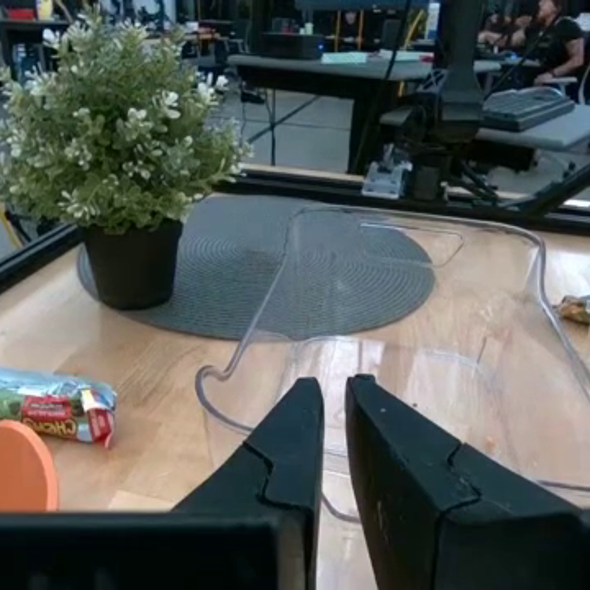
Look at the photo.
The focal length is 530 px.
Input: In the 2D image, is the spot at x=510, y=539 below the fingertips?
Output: yes
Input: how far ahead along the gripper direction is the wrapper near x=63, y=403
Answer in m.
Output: 0.177 m
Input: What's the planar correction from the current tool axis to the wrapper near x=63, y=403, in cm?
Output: left 13.9 cm / down 10.9 cm
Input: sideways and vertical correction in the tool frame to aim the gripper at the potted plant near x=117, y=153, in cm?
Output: left 12.3 cm / up 2.6 cm
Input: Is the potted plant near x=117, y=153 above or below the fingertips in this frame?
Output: above
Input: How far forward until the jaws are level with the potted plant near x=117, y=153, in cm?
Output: 28.1 cm
